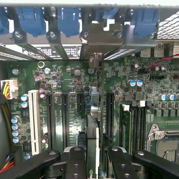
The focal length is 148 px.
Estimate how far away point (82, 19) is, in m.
0.082
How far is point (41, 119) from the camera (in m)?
0.204
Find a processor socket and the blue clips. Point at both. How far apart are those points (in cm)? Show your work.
Processor socket: pixel (171, 144), depth ≈ 21.9 cm
Blue clips: pixel (68, 18), depth ≈ 7.6 cm
Difference in the image plane ≈ 18.0 cm
Depth difference = 21.9 − 7.6 = 14.3 cm
Total distance = √(difference in the image plane² + depth difference²) = √(18.0² + 14.3²) = 23.0 cm
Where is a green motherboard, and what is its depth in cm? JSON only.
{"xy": [68, 74], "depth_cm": 20.1}
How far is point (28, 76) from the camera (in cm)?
19.7
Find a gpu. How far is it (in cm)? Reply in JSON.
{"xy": [92, 129], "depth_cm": 13.0}
